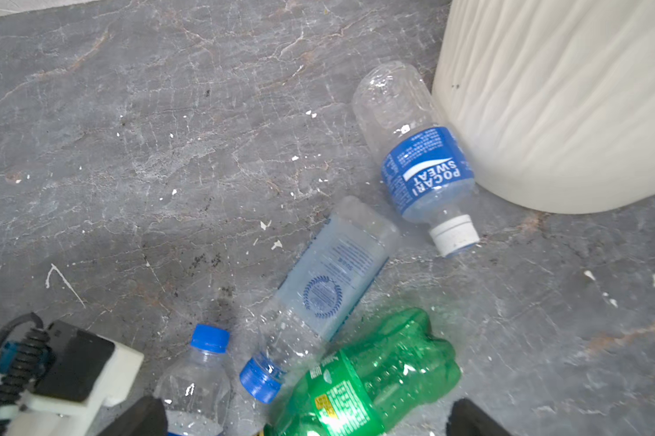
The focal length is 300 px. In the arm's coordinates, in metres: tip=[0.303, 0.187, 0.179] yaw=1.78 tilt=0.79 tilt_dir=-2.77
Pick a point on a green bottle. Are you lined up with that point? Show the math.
Green bottle: at (368, 389)
Spot straight below the gripper: (330, 375)
Offset right in the image ~ 0.025 m
Offset up in the image ~ -0.008 m
Image right, in the arm's axes = (cos(yaw), sin(yaw)) = (cos(1.78), sin(1.78)) = (-0.208, 0.978)
Image up, in the arm's axes = (-sin(yaw), cos(yaw)) = (-0.978, -0.208)
Move = offset right * image right + offset up * image up = 0.025 * (-0.208, 0.978) + (-0.008) * (-0.978, -0.208) = (0.003, 0.026) m
Goal = tip + move = (0.303, 0.187) + (0.003, 0.026) = (0.306, 0.213) m
Distance to move = sqrt(0.003**2 + 0.026**2) = 0.026 m
Lined up (within 0.02 m)? 0.026 >= 0.02, so no
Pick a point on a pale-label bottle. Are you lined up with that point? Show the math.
Pale-label bottle: at (327, 289)
Spot straight below the gripper: (330, 375)
Offset right in the image ~ -0.001 m
Offset up in the image ~ 0.054 m
Image right, in the arm's axes = (cos(yaw), sin(yaw)) = (cos(1.78), sin(1.78)) = (-0.208, 0.978)
Image up, in the arm's axes = (-sin(yaw), cos(yaw)) = (-0.978, -0.208)
Move = offset right * image right + offset up * image up = -0.001 * (-0.208, 0.978) + 0.054 * (-0.978, -0.208) = (-0.053, -0.012) m
Goal = tip + move = (0.303, 0.187) + (-0.053, -0.012) = (0.250, 0.175) m
Distance to move = sqrt((-0.053)**2 + (-0.012)**2) = 0.054 m
Lined up (within 0.02 m)? 0.054 >= 0.02, so no
